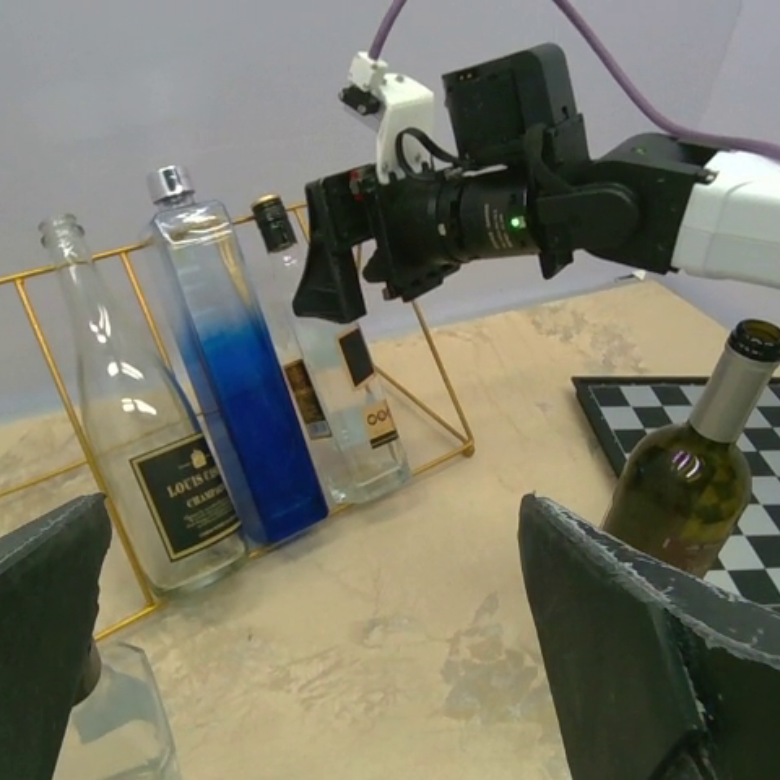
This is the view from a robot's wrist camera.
Verify: width of the black label near (179,472) > 4.4 cm?
A: Yes B: No
Answer: A
What's the camera depth reading for the black cap near (270,212)?
A: 61.1 cm B: 234.7 cm C: 119.7 cm
Answer: A
I need to know which of the green bottle near (681,496) and the black label near (179,472) is farther from the camera.
A: the black label B: the green bottle
Answer: A
